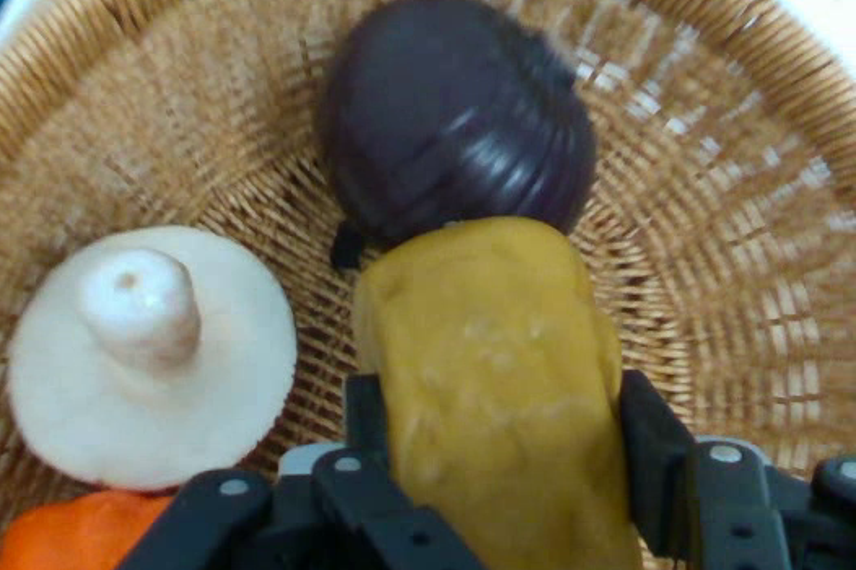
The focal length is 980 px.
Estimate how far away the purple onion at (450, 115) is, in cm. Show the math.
True size ≈ 7.0 cm
Endpoints: (317, 127), (583, 105)
Size in the image = √((583 − 317)² + (127 − 105)²) = 267 px
Distance = focal length × true size ÷ size in the image = 980 × 7.0 ÷ 267 = 25.7 cm
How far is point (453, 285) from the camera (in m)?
0.20
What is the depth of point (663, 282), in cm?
31.1
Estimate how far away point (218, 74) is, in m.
0.30
